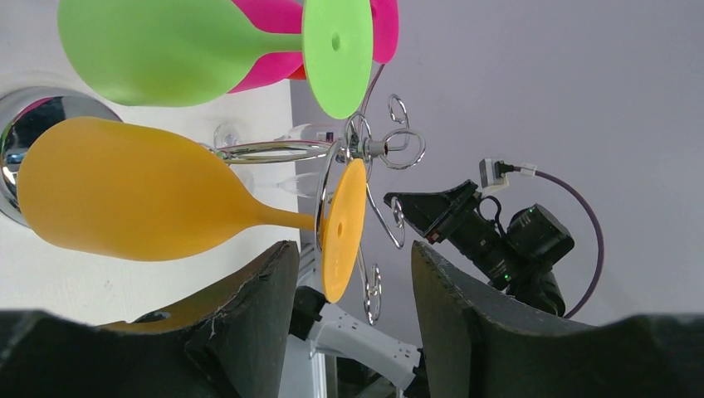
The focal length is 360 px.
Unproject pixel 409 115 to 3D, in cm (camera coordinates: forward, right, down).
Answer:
(81.5, 11.9, -19.7)

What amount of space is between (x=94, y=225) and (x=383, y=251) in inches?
30.01

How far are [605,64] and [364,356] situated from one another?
0.702 metres

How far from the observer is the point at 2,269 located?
12.79 inches

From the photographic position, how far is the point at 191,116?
0.547 m

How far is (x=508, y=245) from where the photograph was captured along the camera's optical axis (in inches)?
19.50

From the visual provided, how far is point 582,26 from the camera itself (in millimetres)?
675

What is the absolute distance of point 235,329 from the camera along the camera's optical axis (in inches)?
2.95

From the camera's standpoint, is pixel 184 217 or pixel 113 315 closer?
pixel 184 217

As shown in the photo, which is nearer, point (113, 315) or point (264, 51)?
point (264, 51)

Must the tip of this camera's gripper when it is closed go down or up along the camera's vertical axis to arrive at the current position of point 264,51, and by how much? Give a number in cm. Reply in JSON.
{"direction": "up", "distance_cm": 10.7}

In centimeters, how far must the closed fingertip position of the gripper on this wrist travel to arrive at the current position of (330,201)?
2.5

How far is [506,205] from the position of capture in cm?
78.4

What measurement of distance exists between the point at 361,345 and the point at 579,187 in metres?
0.539

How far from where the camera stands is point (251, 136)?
2.298ft

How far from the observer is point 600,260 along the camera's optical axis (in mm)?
747

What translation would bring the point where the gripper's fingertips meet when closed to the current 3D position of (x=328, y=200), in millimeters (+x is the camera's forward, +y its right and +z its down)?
(11, -11, -20)

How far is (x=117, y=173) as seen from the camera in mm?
184

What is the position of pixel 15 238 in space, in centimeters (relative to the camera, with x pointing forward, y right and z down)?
(33.3, -32.0, 3.3)

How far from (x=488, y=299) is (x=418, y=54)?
2.574 ft

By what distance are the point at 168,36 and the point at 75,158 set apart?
83 mm

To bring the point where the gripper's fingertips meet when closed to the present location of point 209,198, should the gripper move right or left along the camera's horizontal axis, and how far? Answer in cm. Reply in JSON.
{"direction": "left", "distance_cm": 7.6}

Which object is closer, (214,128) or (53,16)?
(53,16)

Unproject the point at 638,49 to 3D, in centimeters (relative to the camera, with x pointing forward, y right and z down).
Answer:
(65.5, 51.8, -28.3)

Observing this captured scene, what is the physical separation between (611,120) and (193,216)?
786 mm

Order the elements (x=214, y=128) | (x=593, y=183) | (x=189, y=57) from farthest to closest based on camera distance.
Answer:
(x=593, y=183) > (x=214, y=128) > (x=189, y=57)

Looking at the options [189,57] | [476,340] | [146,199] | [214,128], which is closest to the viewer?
[476,340]
